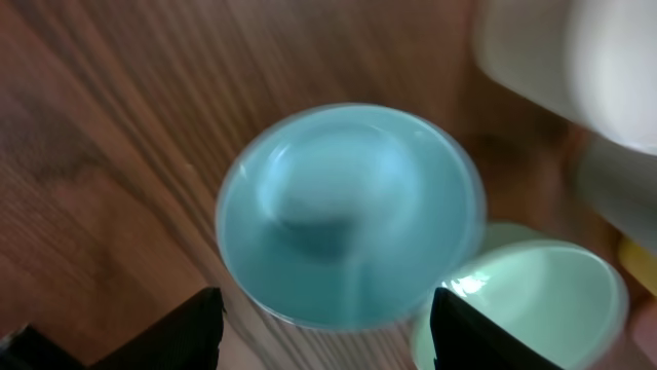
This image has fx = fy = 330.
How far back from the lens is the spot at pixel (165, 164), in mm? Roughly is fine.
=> 185
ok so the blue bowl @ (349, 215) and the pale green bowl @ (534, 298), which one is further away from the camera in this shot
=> pale green bowl
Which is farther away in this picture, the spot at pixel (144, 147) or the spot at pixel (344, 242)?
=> spot at pixel (344, 242)
